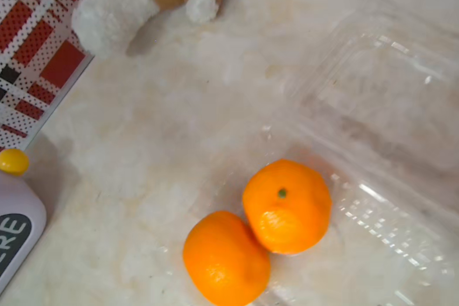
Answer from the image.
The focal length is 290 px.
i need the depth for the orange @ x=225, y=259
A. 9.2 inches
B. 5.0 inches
A.
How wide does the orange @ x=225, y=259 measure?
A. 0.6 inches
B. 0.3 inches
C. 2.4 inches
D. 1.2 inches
C.
